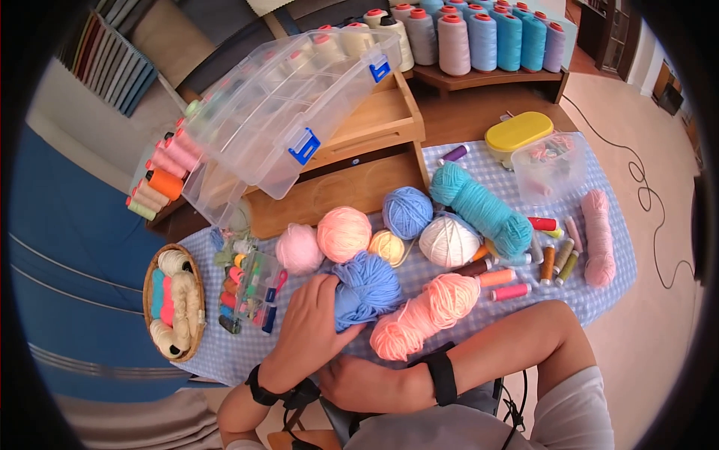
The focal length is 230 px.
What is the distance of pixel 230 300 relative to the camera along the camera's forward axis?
1.204 ft

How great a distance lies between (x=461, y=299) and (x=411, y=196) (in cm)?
14.2

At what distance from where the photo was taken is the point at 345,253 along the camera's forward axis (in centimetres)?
29.9

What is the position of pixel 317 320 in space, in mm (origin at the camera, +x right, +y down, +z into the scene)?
(-49, 107, 250)

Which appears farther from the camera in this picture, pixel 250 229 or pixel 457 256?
pixel 250 229

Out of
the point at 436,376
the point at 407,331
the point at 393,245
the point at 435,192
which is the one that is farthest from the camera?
the point at 393,245

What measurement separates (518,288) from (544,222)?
0.333 feet

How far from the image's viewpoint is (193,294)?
361 millimetres

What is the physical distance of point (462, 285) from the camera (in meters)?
0.241

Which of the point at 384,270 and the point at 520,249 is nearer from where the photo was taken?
the point at 520,249

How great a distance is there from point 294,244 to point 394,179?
18.7 cm

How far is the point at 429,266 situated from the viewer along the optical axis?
323 mm

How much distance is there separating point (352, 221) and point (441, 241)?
117mm

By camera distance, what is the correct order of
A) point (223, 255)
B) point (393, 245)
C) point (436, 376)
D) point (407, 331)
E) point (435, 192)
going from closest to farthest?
point (436, 376), point (407, 331), point (435, 192), point (393, 245), point (223, 255)

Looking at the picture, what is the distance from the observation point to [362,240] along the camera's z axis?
0.306 m

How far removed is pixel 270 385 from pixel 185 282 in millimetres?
271

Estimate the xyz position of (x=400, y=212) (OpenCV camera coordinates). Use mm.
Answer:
(51, -19, 287)

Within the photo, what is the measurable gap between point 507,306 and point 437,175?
203 millimetres

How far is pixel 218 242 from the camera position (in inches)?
16.11

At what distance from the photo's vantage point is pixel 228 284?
1.236ft

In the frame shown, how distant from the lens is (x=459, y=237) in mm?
260

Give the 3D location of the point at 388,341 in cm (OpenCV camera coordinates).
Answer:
(3.4, 13.2, 24.5)

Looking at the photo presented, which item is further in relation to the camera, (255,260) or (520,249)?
(255,260)
